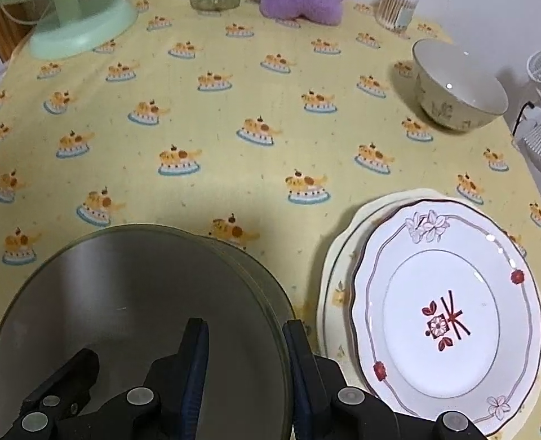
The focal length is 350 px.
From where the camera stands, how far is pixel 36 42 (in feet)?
1.22

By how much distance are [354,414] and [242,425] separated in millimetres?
55

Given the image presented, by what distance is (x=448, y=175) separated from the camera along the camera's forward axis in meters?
0.33

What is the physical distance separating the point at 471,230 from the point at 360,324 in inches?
5.12

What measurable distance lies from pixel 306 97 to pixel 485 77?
9.10 inches

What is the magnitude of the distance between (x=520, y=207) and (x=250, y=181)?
1.026ft

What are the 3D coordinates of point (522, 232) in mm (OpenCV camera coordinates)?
(283, 8, 313)

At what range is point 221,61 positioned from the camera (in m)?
0.38

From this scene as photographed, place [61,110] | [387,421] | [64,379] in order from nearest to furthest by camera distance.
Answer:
1. [387,421]
2. [64,379]
3. [61,110]

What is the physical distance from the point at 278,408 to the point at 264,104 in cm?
31.2

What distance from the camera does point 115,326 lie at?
13.4 centimetres

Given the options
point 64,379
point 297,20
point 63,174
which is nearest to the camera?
point 64,379

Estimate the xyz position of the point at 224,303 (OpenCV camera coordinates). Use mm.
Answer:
(-16, 28, 115)

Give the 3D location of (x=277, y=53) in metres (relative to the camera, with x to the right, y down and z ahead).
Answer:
(0.012, -0.207, 0.398)

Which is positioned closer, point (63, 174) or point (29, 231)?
point (29, 231)

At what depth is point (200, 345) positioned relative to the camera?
0.10 meters

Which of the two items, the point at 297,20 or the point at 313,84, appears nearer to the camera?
the point at 313,84

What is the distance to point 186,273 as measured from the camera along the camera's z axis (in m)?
0.12

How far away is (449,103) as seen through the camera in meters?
0.31

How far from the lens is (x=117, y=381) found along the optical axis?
132 mm

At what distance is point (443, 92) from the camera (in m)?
0.30

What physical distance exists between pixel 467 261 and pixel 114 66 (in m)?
0.43

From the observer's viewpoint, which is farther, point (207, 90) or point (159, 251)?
point (207, 90)
